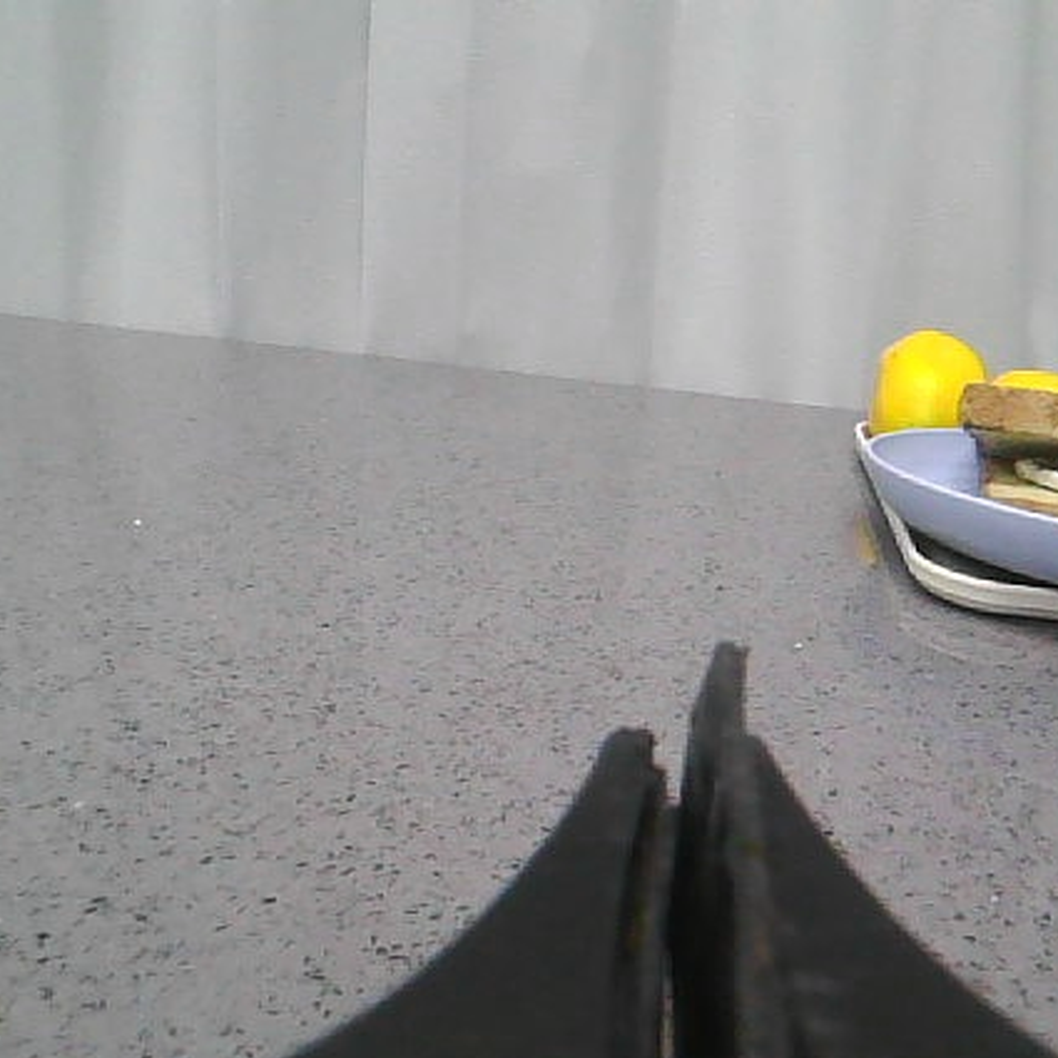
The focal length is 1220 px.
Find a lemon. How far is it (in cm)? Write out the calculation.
Position in the image: (929, 367)
Edge pixels: (878, 384), (984, 373)
Size in pixels = √((984 − 878)² + (384 − 373)²) = 107 px
Real size ≈ 5.6 cm
Depth = focal length × real size / size in pixels = 1220 × 5.6 / 107 = 63.9 cm
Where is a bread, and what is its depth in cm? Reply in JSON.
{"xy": [1046, 424], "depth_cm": 49.9}
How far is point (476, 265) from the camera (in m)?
0.76
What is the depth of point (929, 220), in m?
0.75
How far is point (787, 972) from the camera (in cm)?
7.5
